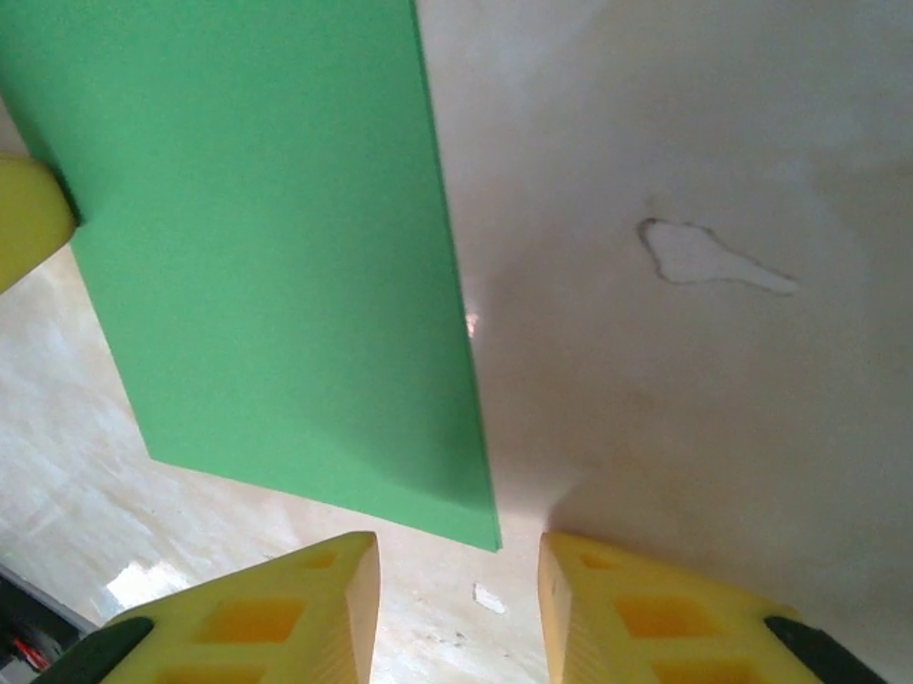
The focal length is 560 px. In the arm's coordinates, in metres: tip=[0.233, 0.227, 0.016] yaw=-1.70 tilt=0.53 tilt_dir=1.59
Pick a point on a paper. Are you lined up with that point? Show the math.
Paper: pixel (271, 242)
Spot straight below the gripper: (481, 529)
Gap right in the picture ≈ -0.038 m
Gap up in the picture ≈ 0.046 m
Picture right, in the arm's axes = (cos(yaw), sin(yaw)) = (cos(-1.70), sin(-1.70)) = (-0.129, -0.992)
Picture up, in the arm's axes = (-sin(yaw), cos(yaw)) = (0.992, -0.129)
Move = gap right × picture right + gap up × picture up = -0.038 × (-0.129, -0.992) + 0.046 × (0.992, -0.129) = (0.051, 0.032) m
Goal = tip + move = (0.233, 0.227) + (0.051, 0.032) = (0.284, 0.259) m
Distance to move = √(0.051² + 0.032²) = 0.060 m
Lined up (within 0.02 m)? 0.060 ≥ 0.02, so no
